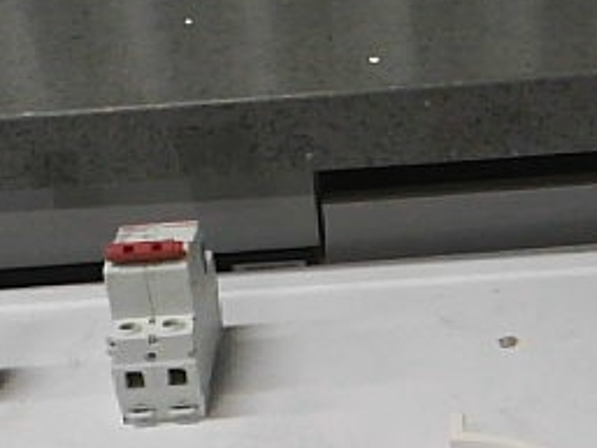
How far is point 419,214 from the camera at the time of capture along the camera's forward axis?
0.589 meters

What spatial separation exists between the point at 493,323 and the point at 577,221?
0.095m

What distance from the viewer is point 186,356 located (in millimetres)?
462

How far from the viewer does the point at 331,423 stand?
1.523 feet

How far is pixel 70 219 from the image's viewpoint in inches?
23.37

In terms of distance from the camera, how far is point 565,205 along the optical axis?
0.583 metres

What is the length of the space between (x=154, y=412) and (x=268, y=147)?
14.9 cm

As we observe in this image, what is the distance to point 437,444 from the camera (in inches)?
17.51

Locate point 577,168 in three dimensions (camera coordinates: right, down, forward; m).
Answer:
(0.143, -0.028, 0.585)

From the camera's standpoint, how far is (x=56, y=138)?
0.560 m

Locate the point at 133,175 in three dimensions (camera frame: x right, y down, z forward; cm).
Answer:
(-8.1, -2.4, 56.7)

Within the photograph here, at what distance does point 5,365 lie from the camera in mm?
536

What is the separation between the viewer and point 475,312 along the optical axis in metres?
0.535

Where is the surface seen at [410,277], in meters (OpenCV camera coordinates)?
(0.056, 0.027, 0.576)
